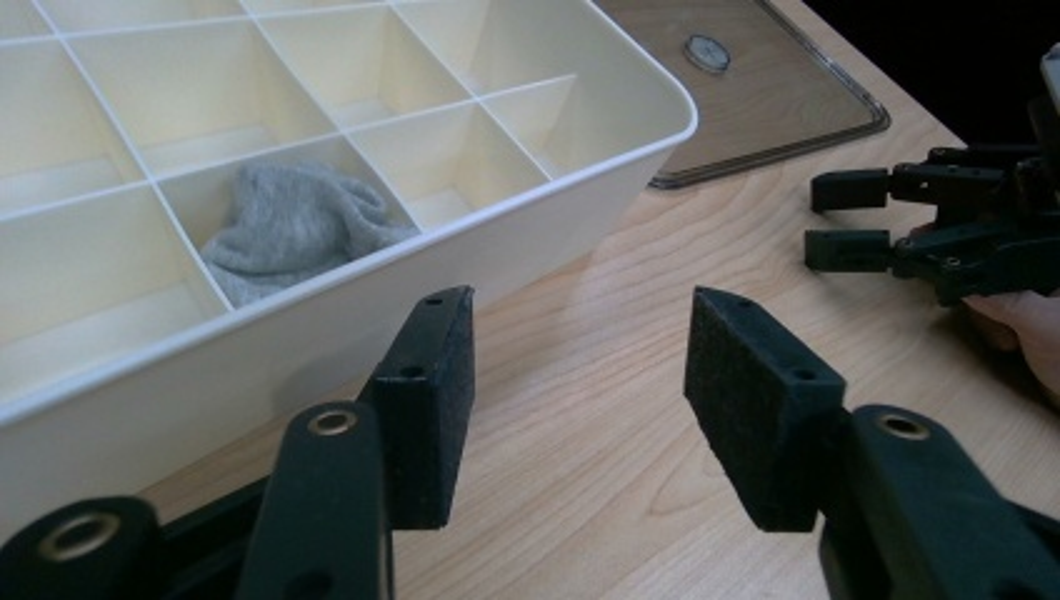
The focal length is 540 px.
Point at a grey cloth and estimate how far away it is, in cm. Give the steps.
Position in the image: (311, 221)
Endpoints: (201, 253), (367, 185)
Apparent size = sqrt((367 - 201)^2 + (253 - 185)^2) = 179 px
Physical size ≈ 5.1 cm
Depth = focal length * physical size / apparent size = 540 * 5.1 / 179 = 15.4 cm
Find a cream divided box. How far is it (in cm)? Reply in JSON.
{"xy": [491, 106], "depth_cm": 21.8}
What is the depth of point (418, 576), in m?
0.16
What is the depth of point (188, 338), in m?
0.10
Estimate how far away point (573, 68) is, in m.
0.24
